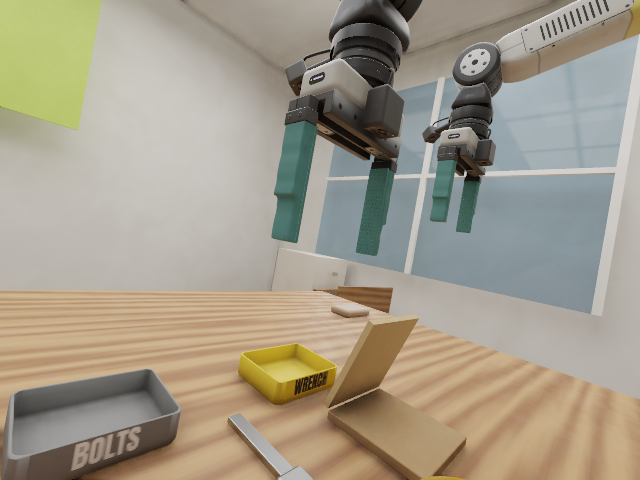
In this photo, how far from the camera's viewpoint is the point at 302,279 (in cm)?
241.9

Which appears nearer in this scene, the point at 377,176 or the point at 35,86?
the point at 377,176

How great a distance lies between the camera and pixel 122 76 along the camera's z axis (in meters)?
2.23

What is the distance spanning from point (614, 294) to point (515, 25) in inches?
72.42

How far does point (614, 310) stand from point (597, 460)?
1581mm

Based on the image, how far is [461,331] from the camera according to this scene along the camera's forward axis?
200.5cm

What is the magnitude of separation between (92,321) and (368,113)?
658mm

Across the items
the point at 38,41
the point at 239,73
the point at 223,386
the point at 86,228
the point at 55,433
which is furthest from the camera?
the point at 239,73

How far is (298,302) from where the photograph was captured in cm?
109.8

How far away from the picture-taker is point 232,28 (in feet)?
8.79

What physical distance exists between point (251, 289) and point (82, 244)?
1.59m

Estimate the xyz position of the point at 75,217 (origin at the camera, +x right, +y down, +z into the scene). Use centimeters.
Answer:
(-178.5, -16.4, 213.8)

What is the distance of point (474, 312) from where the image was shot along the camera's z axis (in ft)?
6.45

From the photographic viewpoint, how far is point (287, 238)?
23.4 cm

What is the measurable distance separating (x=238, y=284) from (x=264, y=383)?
287.4 cm

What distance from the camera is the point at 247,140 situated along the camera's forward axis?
9.974 feet

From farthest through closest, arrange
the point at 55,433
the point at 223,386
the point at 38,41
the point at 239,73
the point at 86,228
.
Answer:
the point at 239,73, the point at 86,228, the point at 38,41, the point at 223,386, the point at 55,433

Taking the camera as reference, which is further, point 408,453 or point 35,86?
point 35,86

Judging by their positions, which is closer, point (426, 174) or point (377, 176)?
point (377, 176)

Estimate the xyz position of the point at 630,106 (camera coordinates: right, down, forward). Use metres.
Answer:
(1.549, -0.666, 1.461)

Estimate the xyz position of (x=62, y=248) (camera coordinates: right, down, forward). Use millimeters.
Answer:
(-1853, 61, 2108)

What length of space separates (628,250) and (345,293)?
1.49 meters

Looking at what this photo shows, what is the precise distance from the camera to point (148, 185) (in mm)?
2447
